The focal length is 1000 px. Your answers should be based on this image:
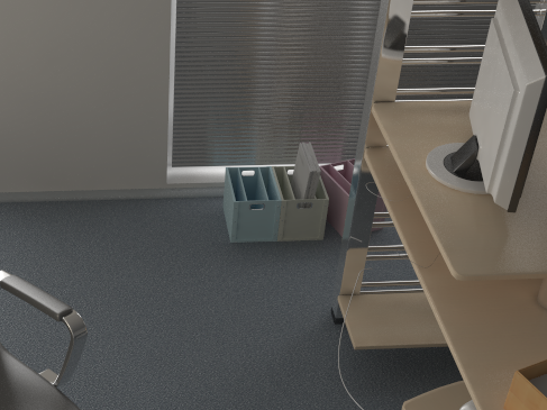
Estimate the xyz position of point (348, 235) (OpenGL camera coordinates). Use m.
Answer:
(0.25, -0.10, -3.34)

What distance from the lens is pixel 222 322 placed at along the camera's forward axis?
3.51 m

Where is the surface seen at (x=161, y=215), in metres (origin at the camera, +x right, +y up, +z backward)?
(-0.45, -0.04, -4.02)

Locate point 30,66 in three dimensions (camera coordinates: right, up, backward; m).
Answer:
(-0.91, 0.52, -3.72)

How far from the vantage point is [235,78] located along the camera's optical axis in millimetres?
3974

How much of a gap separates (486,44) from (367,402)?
3.94 feet

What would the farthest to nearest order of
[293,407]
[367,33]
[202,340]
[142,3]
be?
1. [367,33]
2. [142,3]
3. [202,340]
4. [293,407]

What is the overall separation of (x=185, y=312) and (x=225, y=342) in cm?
20

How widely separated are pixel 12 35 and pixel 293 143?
1.23 m

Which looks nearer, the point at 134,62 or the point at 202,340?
the point at 202,340

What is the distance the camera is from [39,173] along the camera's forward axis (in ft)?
13.1

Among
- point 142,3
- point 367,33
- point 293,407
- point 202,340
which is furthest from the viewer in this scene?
point 367,33

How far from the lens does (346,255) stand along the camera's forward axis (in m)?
3.38

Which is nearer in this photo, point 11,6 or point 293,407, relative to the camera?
point 293,407

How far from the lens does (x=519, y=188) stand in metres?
2.50

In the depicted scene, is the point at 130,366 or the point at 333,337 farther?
the point at 333,337

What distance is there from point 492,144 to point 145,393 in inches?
53.9

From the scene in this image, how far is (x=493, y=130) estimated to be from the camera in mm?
2571

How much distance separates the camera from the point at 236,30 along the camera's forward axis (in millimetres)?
3861

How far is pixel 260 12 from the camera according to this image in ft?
12.6

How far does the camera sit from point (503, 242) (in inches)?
98.6

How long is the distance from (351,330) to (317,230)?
70cm

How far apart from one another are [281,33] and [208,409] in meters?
1.53
